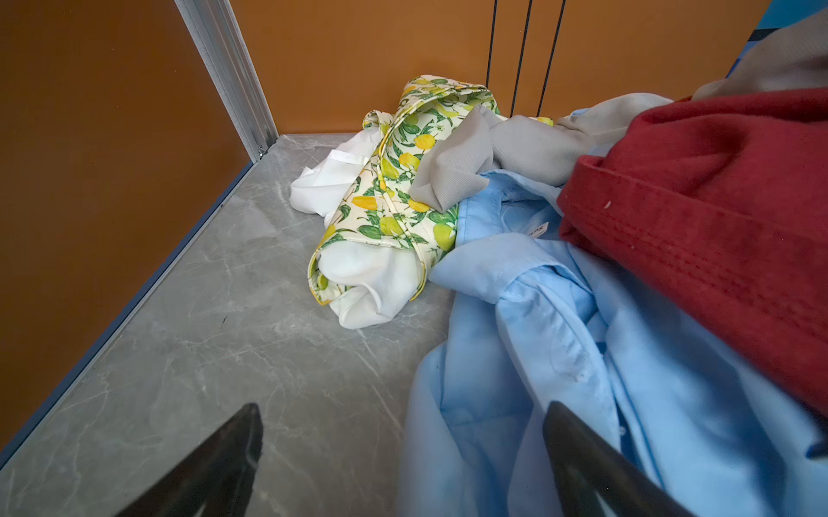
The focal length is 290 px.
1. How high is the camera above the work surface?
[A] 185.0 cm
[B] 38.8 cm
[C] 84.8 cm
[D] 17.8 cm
[D]
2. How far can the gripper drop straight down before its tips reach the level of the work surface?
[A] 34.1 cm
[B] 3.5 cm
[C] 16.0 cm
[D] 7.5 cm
[D]
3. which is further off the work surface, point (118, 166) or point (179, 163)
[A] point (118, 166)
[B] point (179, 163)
[A]
